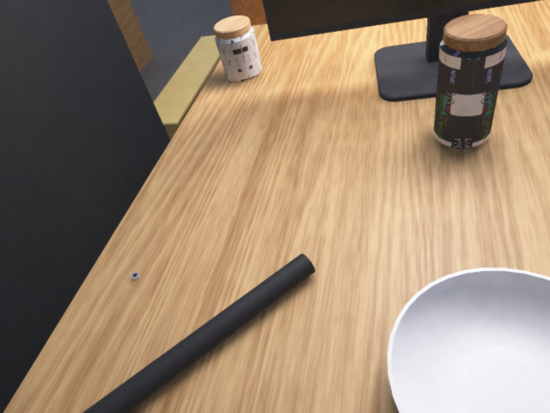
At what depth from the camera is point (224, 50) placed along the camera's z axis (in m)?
0.757

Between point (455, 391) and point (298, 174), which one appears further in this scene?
point (298, 174)

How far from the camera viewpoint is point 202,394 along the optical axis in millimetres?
395

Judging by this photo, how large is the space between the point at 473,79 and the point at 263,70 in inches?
17.04

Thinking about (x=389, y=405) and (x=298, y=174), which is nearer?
(x=389, y=405)

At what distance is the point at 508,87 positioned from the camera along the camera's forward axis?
24.54 inches

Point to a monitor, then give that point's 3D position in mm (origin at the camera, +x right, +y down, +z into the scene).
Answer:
(397, 61), at (207, -245, 724)

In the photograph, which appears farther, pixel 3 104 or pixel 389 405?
pixel 3 104

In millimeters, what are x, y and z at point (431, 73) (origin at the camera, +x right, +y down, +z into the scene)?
(248, -210, 678)

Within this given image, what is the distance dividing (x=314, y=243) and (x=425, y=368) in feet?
0.596

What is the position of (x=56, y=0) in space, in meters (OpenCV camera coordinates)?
(-0.453, -0.427, 0.888)

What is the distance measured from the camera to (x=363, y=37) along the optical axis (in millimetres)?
832

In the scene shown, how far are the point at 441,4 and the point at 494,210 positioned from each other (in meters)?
0.334

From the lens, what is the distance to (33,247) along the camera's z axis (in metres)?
0.847

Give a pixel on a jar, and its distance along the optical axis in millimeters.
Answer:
(468,79), 483 millimeters

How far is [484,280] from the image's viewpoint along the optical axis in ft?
1.259

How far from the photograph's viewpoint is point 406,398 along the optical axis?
13.07 inches

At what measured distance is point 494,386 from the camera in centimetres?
34.8

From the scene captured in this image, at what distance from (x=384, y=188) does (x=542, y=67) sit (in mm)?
346
